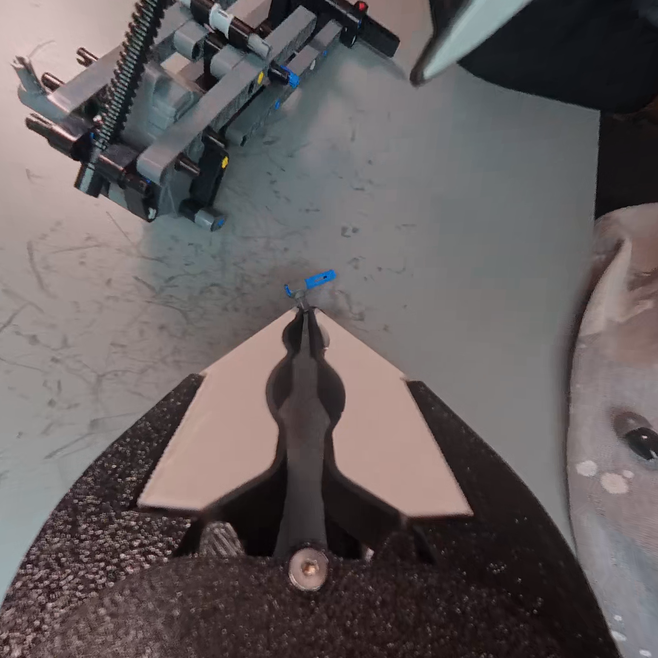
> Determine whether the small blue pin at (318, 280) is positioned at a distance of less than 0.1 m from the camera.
No
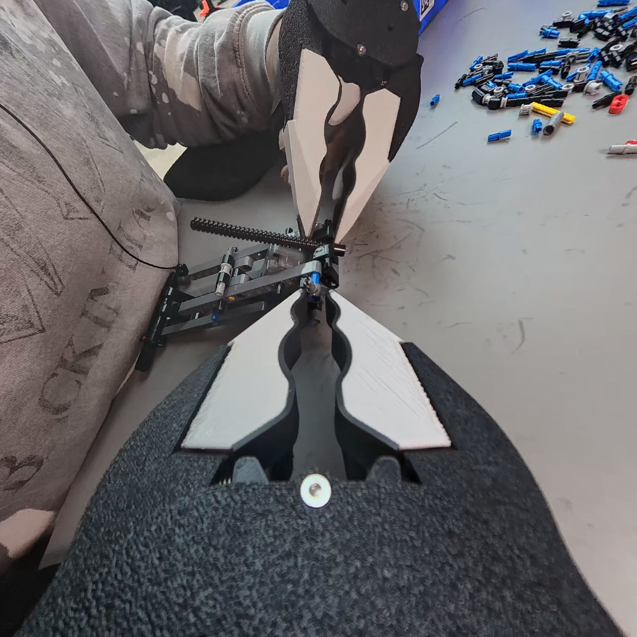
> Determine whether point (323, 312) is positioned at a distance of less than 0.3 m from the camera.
Yes
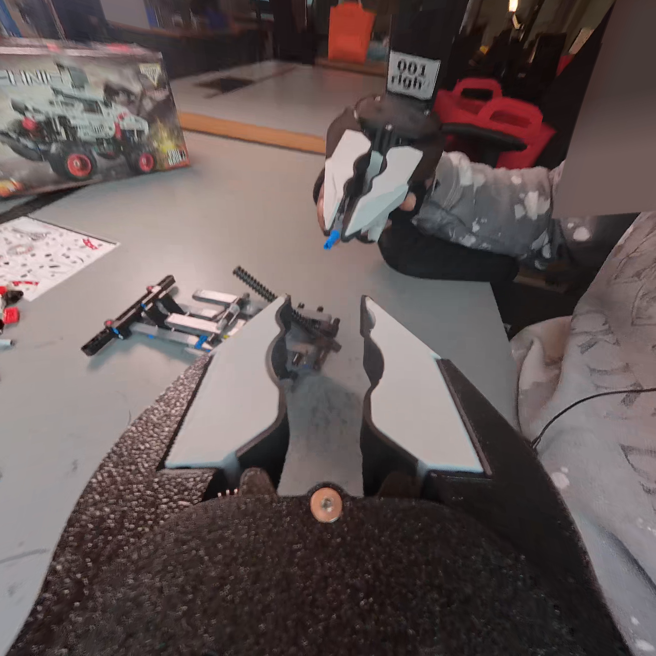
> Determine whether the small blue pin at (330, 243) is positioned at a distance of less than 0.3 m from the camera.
Yes
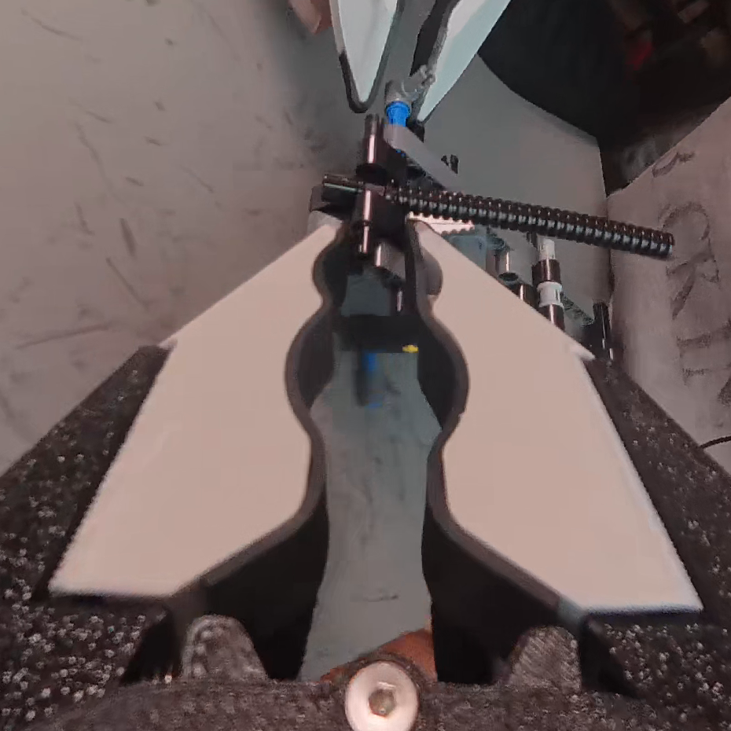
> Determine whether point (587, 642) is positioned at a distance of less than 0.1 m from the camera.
Yes
